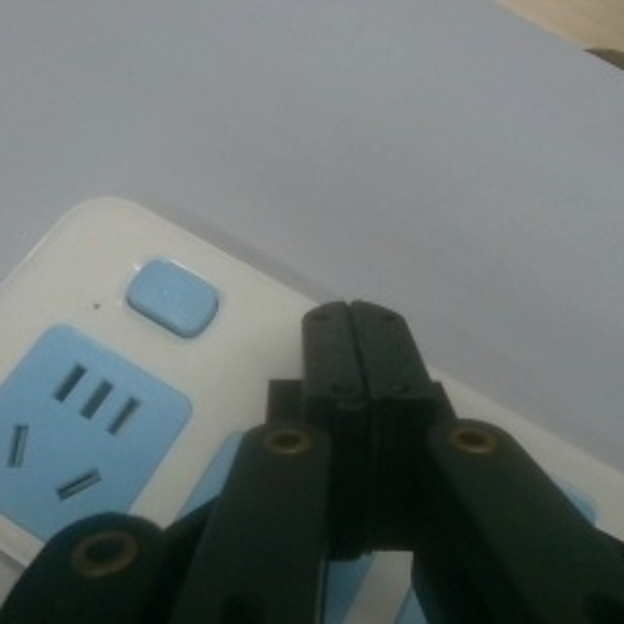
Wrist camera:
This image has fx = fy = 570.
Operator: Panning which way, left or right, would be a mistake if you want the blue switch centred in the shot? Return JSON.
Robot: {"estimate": "right"}
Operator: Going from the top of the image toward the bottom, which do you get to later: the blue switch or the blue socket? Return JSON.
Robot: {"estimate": "the blue socket"}
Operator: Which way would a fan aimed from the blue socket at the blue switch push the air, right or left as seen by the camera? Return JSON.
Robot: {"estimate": "right"}
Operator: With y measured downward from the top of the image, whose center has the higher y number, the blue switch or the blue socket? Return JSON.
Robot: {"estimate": "the blue socket"}
